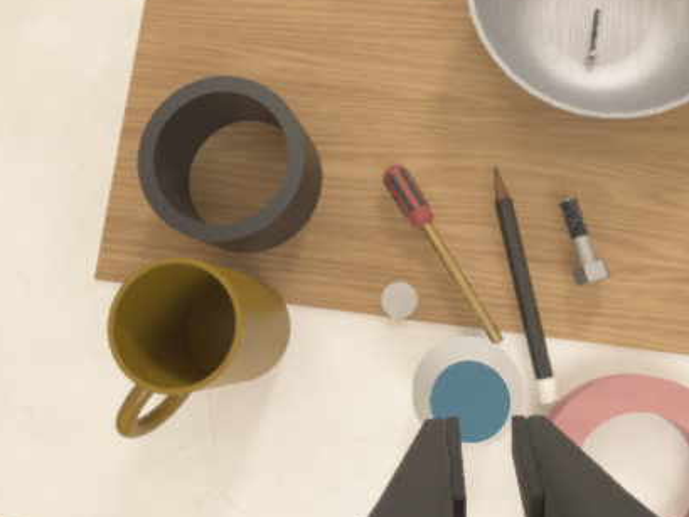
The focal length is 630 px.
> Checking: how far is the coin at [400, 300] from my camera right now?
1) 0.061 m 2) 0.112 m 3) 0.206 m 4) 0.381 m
4
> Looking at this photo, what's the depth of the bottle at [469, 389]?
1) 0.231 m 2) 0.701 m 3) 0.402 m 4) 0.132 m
1
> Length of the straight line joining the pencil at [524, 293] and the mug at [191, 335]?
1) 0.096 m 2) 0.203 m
2
